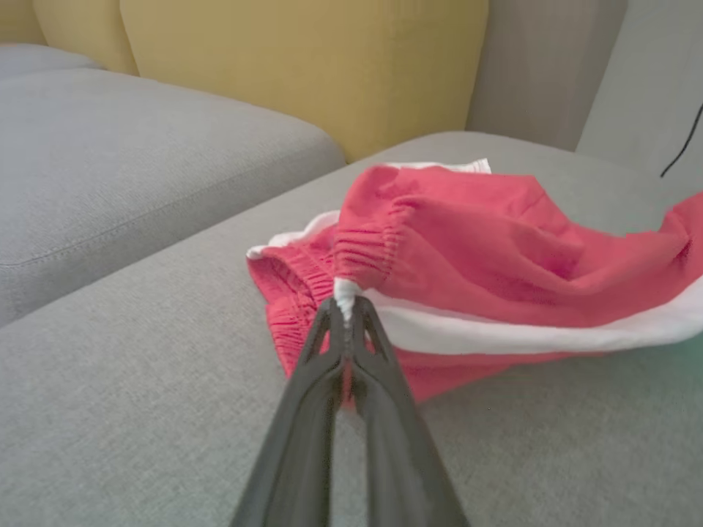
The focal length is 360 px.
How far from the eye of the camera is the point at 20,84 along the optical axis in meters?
0.818

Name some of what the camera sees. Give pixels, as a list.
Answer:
- garment (521,279)

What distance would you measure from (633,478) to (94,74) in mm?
1267

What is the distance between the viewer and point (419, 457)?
59 millimetres

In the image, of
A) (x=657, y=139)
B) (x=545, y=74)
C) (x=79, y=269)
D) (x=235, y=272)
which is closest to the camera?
(x=235, y=272)

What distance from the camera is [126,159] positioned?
0.472m

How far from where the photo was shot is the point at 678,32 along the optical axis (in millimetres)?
725

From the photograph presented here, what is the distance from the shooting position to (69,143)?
504 mm

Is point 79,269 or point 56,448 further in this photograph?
point 79,269

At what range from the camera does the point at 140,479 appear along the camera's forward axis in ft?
0.465

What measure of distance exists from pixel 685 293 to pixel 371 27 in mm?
559

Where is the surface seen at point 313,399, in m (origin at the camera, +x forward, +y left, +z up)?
(0.070, 0.007, -0.027)

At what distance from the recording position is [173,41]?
977 mm

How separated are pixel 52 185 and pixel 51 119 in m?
0.266

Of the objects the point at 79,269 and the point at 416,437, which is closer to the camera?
the point at 416,437

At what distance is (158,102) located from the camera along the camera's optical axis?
2.198 feet

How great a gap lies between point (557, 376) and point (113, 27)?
1.596 m

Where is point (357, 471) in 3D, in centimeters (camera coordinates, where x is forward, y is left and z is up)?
(14.2, -0.3, -8.5)
